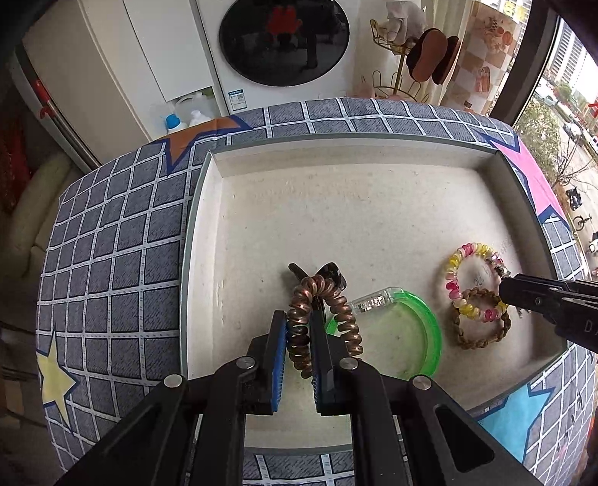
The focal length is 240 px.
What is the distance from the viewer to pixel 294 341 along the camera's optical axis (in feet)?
0.352

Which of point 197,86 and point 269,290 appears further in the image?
point 197,86

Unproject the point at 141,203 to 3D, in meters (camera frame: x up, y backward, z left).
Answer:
(0.043, -0.202, 0.162)

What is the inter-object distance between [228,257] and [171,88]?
103.4 cm

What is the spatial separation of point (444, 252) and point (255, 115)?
232mm

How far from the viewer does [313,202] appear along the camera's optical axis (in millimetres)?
183

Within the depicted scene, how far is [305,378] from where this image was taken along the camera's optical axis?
0.382 ft

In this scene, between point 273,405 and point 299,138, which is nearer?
point 273,405

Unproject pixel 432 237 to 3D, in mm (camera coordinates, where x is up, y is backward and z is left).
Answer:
(5, -163, -103)

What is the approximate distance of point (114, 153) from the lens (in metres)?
0.648

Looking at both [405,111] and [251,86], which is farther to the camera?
[251,86]

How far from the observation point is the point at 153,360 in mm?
136

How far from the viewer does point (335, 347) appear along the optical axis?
0.085 meters

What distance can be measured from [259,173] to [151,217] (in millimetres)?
112

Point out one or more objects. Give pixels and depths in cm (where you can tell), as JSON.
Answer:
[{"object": "shallow cream tray", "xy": [335, 210], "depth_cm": 17.8}, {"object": "brown spiral hair tie", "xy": [299, 319]}, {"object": "clear green plastic bangle", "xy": [419, 332]}]

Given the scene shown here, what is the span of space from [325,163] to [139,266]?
0.609 feet

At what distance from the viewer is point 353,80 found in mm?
868

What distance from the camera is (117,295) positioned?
0.527ft
